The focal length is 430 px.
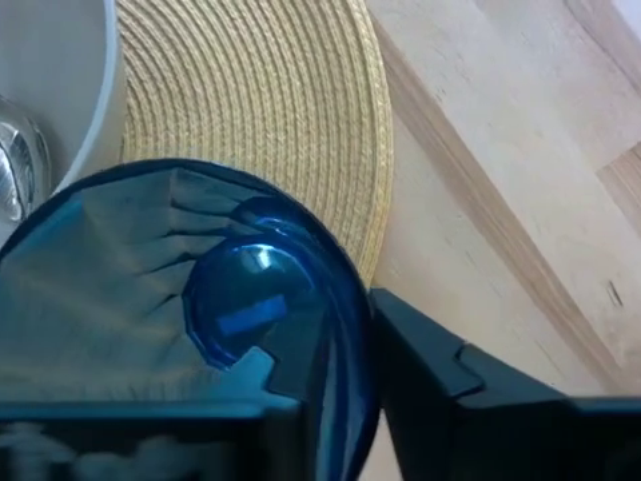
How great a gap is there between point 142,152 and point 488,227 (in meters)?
0.167

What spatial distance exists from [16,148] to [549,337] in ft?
0.844

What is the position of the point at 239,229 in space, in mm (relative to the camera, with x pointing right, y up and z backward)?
(-20, 3, -106)

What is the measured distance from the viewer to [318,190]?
0.205 metres

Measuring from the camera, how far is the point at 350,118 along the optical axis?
0.204 m

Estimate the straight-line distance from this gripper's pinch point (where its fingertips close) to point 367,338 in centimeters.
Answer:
1.5

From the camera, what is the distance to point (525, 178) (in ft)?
0.682

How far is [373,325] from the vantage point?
9.9 cm

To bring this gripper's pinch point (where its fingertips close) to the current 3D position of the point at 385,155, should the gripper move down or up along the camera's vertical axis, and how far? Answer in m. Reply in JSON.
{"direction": "up", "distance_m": 0.057}

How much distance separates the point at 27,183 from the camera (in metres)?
0.191

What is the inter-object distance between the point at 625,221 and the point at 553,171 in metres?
0.042

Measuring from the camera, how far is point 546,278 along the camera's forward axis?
0.207m

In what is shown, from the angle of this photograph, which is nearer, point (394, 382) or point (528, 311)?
point (394, 382)

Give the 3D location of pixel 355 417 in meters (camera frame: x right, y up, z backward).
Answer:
(0.008, -0.038, -0.093)

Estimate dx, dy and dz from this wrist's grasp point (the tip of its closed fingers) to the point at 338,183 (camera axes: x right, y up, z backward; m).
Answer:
(-0.001, 0.044, -0.095)

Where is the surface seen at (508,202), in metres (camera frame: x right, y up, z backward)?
(0.089, 0.018, -0.207)

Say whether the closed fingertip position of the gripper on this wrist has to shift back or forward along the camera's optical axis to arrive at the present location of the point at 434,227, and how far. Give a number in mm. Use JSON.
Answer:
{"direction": "forward", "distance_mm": 97}

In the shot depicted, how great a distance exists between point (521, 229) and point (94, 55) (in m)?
0.213

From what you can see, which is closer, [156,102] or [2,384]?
[2,384]

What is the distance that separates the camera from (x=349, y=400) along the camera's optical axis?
93 millimetres

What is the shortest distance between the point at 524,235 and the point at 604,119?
6.9 cm

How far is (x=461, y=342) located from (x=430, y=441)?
17 mm

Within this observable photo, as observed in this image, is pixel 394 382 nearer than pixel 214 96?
Yes

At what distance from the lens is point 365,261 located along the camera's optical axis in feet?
0.668

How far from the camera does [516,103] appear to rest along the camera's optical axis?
0.209m
